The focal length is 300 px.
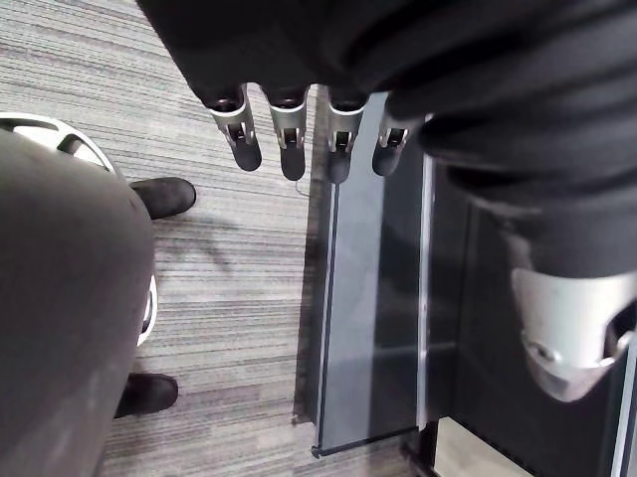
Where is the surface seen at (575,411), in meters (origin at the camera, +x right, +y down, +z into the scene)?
(0.352, 0.233, 0.430)

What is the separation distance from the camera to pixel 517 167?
63 millimetres

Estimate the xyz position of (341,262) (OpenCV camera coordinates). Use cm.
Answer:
(2.5, 2.7, 53.7)

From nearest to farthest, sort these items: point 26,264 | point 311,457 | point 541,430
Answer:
point 26,264 < point 541,430 < point 311,457

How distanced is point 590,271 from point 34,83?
2.212 ft

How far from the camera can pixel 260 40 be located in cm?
6.7

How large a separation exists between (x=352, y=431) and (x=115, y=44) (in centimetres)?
76.3

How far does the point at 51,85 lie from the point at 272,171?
0.354 meters

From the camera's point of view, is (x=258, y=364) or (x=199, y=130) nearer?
(x=199, y=130)

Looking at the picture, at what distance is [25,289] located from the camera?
0.110 metres

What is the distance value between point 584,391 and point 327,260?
0.447 meters

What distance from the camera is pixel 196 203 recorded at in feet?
1.801

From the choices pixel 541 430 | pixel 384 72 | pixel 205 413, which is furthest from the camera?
pixel 205 413

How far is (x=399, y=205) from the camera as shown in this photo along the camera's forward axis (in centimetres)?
57.8

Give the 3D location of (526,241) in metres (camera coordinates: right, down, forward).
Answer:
(0.049, -0.001, 0.075)

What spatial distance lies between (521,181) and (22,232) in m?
0.165

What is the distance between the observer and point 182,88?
0.527m

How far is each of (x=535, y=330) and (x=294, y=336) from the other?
1.918 ft

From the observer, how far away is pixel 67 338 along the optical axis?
127mm

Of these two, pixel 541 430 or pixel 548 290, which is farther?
pixel 541 430

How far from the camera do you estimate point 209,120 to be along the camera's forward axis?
546mm

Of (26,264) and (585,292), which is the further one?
(26,264)

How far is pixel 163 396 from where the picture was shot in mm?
541
